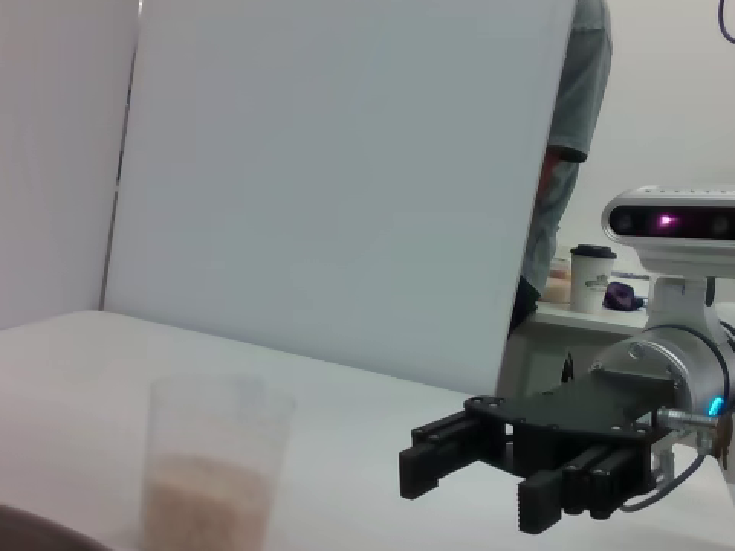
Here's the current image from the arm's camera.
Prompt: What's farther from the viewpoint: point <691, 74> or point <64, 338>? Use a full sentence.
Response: Seen from the camera, of point <691, 74> and point <64, 338> the further one is point <691, 74>.

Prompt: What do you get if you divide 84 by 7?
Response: Dividing 84 by 7 gives 12.

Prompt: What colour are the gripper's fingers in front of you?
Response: The gripper's fingers are black.

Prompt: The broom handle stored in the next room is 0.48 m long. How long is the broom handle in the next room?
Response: 0.48 m

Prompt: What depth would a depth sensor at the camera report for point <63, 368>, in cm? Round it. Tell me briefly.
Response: The distance between the lens and point <63, 368> is 70 cm.

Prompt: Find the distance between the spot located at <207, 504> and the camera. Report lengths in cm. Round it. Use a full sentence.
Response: The distance from the camera to the spot located at <207, 504> is 43 cm.

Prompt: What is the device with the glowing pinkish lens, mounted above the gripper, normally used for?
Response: Capturing images

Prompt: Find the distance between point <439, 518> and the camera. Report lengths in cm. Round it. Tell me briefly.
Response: Point <439, 518> sits 54 cm from the camera.

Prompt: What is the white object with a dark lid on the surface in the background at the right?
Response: A disposable coffee cup

